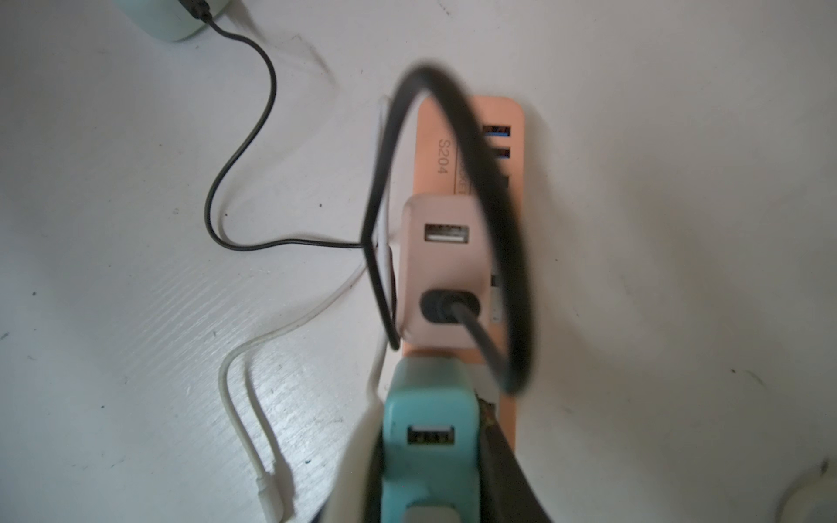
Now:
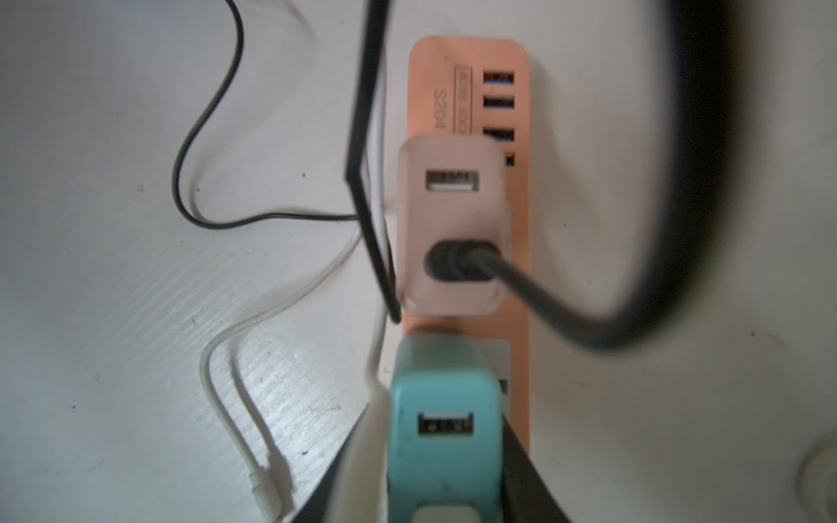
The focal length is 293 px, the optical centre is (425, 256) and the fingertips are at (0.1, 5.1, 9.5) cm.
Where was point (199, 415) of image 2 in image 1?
[214, 420]
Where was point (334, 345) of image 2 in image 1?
[339, 362]
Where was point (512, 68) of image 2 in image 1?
[509, 123]
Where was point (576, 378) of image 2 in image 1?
[567, 404]
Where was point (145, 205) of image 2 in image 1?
[178, 226]
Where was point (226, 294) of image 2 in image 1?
[245, 310]
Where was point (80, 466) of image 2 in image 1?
[104, 462]
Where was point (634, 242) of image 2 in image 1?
[622, 278]
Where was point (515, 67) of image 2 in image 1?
[511, 122]
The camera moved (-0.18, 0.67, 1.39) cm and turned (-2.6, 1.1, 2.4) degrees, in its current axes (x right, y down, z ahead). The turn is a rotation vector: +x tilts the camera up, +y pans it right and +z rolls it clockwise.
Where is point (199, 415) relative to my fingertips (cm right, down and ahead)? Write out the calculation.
Match in image 1: (214, 420)
Lens distortion: small
Without the rotation = (214, 420) rotated by (2.6, -1.1, -2.4) degrees = (217, 414)
Disparity in x = 217 - 199 = 18 px
Pixels from centre = 217 - 425 = -208 px
Depth = (focal length · move right - pixels from centre · move ahead) / disparity = (293 · (-0.18) - (-208) · 1.39) / 18 = (-52.74 - (-289.12)) / 18 = 236.38 / 18 = 13.1 cm
Right of the camera ≈ -10.1 cm
Down from the camera ≈ 6.6 cm
From the fingertips = (right, down, depth) - fingertips = (-10.1, 6.6, 13.1) - (0.1, 5.1, 9.5) = (-10.2, 1.5, 3.6) cm
If I closed now, would that point be between the fingertips? no
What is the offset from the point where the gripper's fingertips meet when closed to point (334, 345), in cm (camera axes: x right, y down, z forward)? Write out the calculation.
Match in image 1: (339, 362)
Lens distortion: small
Without the rotation = (339, 362) rotated by (2.6, -1.1, -2.4) degrees = (338, 351)
Disparity in y = 351 - 345 = 6 px, too small to triangulate
Estimated depth ≈ 14.1 cm
Right of the camera ≈ -4.4 cm
Down from the camera ≈ 4.0 cm
From the fingertips = (right, down, depth) - fingertips = (-4.4, 4.0, 14.1) - (0.1, 5.1, 9.5) = (-4.5, -1.1, 4.6) cm
If I closed now, would that point be between the fingertips? no
